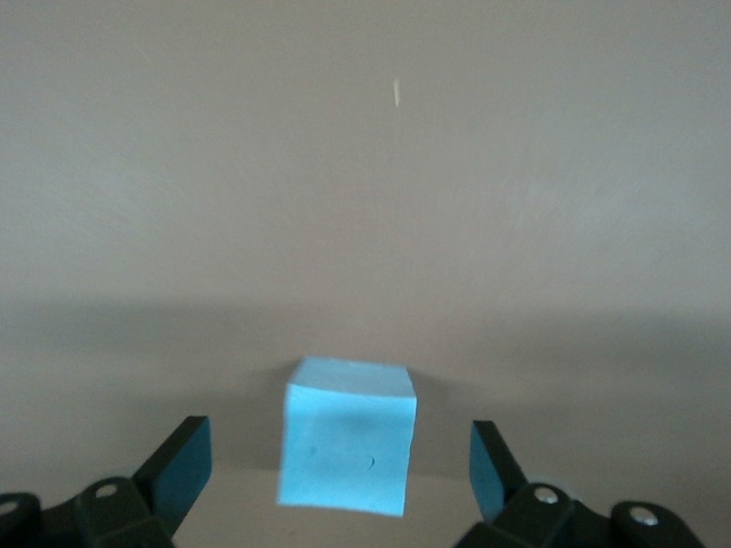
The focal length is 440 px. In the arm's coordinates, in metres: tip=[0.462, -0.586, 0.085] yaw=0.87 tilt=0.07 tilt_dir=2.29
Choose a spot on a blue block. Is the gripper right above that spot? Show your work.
Blue block: pixel (348, 438)
Spot straight below the gripper: (343, 430)
Offset right in the picture ≈ 0.002 m
Offset up in the picture ≈ -0.004 m
Picture right, in the arm's axes = (cos(yaw), sin(yaw)) = (cos(0.87), sin(0.87)) = (0.645, 0.764)
Picture up, in the arm's axes = (-sin(yaw), cos(yaw)) = (-0.764, 0.645)
Move = offset right × picture right + offset up × picture up = 0.002 × (0.645, 0.764) + (-0.004) × (-0.764, 0.645) = (0.004, -0.001) m
New position = tip + move = (0.462, -0.586) + (0.004, -0.001) = (0.466, -0.587) m
Distance to move = √(0.004² + (-0.001)²) = 0.004 m
Lined up (within 0.02 m)? 0.004 < 0.02, so yes
